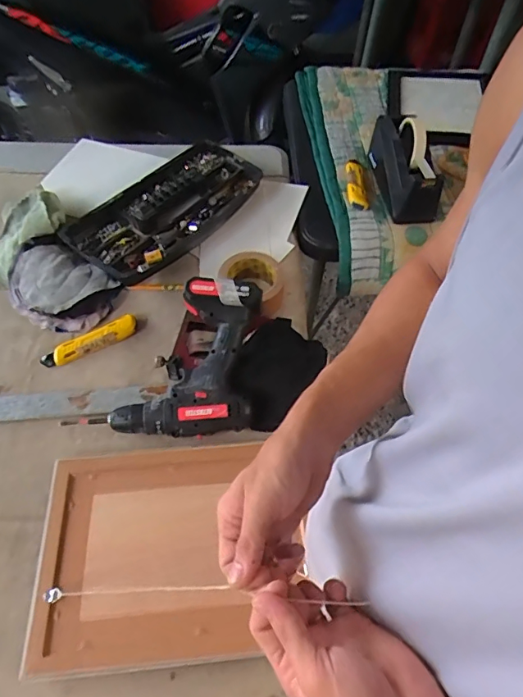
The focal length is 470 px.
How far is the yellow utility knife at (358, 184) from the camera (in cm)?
89.5
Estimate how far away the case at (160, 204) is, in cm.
84.4
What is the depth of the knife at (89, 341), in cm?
71.4
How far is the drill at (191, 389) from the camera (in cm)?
63.6
